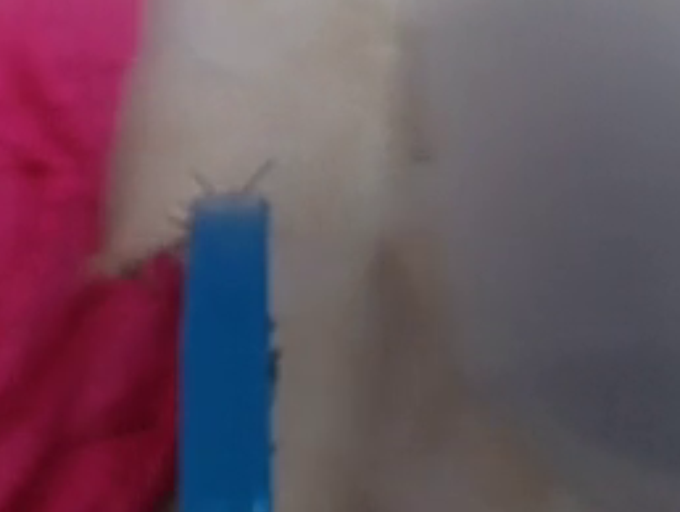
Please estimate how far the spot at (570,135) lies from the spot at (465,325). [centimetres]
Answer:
Close to 5 cm.
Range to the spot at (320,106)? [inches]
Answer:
It's roughly 8 in from the lens.
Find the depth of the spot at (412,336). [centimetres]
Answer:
Roughly 22 cm from the viewpoint.
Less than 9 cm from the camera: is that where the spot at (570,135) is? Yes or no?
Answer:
no
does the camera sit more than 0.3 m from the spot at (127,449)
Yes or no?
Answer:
no
